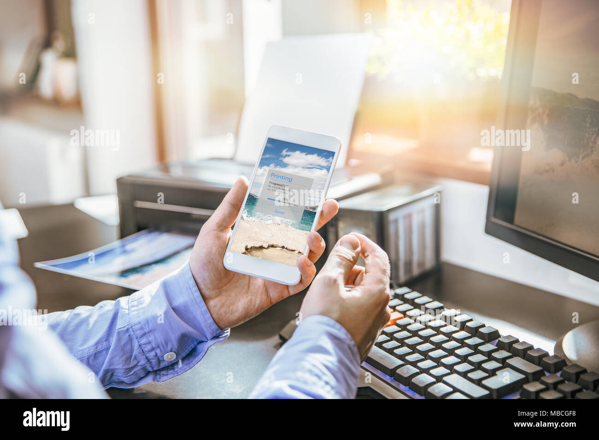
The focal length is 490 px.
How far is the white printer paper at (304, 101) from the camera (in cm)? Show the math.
Opposite edges: (234, 158), (370, 37)
Actual size ~ 36.3 cm
Size in pixels = sqrt((370 - 234)**2 + (158 - 37)**2) = 182 px
Distance from the camera = focal length * actual size / size in pixels = 490 * 36.3 / 182 = 97.7 cm
